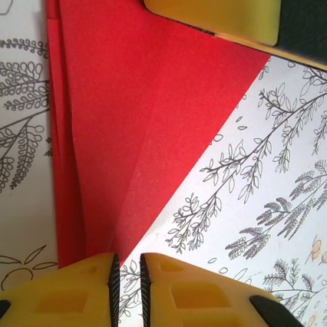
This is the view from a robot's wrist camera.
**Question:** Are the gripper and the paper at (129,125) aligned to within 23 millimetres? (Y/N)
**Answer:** N.

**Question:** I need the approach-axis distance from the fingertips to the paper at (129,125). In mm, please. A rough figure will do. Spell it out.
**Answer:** Fifteen millimetres.

